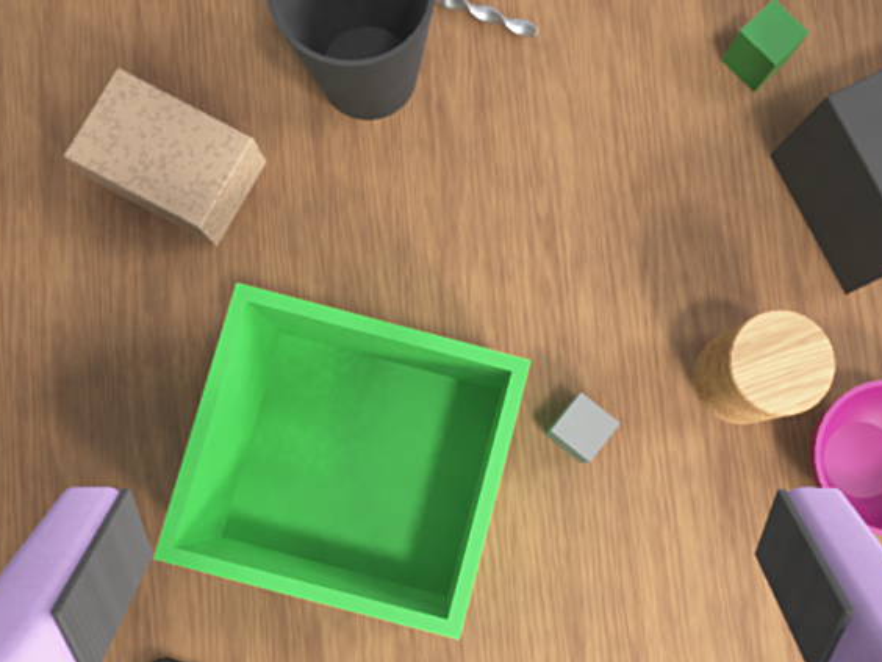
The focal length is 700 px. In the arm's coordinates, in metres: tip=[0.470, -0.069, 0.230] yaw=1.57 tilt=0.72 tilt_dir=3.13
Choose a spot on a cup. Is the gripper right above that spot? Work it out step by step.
Cup: at (358, 39)
Spot straight below the gripper: (450, 496)
Gap right in the image ≈ -0.061 m
Gap up in the image ≈ 0.289 m
Image right, in the arm's axes = (cos(yaw), sin(yaw)) = (cos(1.57), sin(1.57)) = (0.001, 1.000)
Image up, in the arm's axes = (-sin(yaw), cos(yaw)) = (-1.000, 0.001)
Move = gap right * image right + gap up * image up = -0.061 * (0.001, 1.000) + 0.289 * (-1.000, 0.001) = (-0.289, -0.061) m
Goal = tip + move = (0.470, -0.069) + (-0.289, -0.061) = (0.181, -0.130) m
Distance to move = sqrt((-0.289)^2 + (-0.061)^2) = 0.295 m
Lined up (within 0.02 m)? 0.295 >= 0.02, so no
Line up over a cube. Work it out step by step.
Cube: at (582, 429)
Spot straight below the gripper: (450, 496)
Gap right in the image ≈ 0.075 m
Gap up in the image ≈ 0.039 m
Image right, in the arm's axes = (cos(yaw), sin(yaw)) = (cos(1.57), sin(1.57)) = (0.001, 1.000)
Image up, in the arm's axes = (-sin(yaw), cos(yaw)) = (-1.000, 0.001)
Move = gap right * image right + gap up * image up = 0.075 * (0.001, 1.000) + 0.039 * (-1.000, 0.001) = (-0.039, 0.075) m
Goal = tip + move = (0.470, -0.069) + (-0.039, 0.075) = (0.431, 0.006) m
Distance to move = sqrt((-0.039)^2 + 0.075^2) = 0.085 m
Already lined up (within 0.02 m)? 0.085 >= 0.02, so no
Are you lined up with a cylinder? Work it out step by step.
Cylinder: at (765, 368)
Spot straight below the gripper: (450, 496)
Gap right in the image ≈ 0.169 m
Gap up in the image ≈ 0.071 m
Image right, in the arm's axes = (cos(yaw), sin(yaw)) = (cos(1.57), sin(1.57)) = (0.001, 1.000)
Image up, in the arm's axes = (-sin(yaw), cos(yaw)) = (-1.000, 0.001)
Move = gap right * image right + gap up * image up = 0.169 * (0.001, 1.000) + 0.071 * (-1.000, 0.001) = (-0.071, 0.169) m
Goal = tip + move = (0.470, -0.069) + (-0.071, 0.169) = (0.399, 0.100) m
Distance to move = sqrt((-0.071)^2 + 0.169^2) = 0.183 m
Lined up (within 0.02 m)? 0.183 >= 0.02, so no
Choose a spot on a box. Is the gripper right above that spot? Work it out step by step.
Box: at (166, 157)
Spot straight below the gripper: (450, 496)
Gap right in the image ≈ -0.167 m
Gap up in the image ≈ 0.196 m
Image right, in the arm's axes = (cos(yaw), sin(yaw)) = (cos(1.57), sin(1.57)) = (0.001, 1.000)
Image up, in the arm's axes = (-sin(yaw), cos(yaw)) = (-1.000, 0.001)
Move = gap right * image right + gap up * image up = -0.167 * (0.001, 1.000) + 0.196 * (-1.000, 0.001) = (-0.196, -0.167) m
Goal = tip + move = (0.470, -0.069) + (-0.196, -0.167) = (0.274, -0.236) m
Distance to move = sqrt((-0.196)^2 + (-0.167)^2) = 0.257 m
Lined up (within 0.02 m)? 0.257 >= 0.02, so no
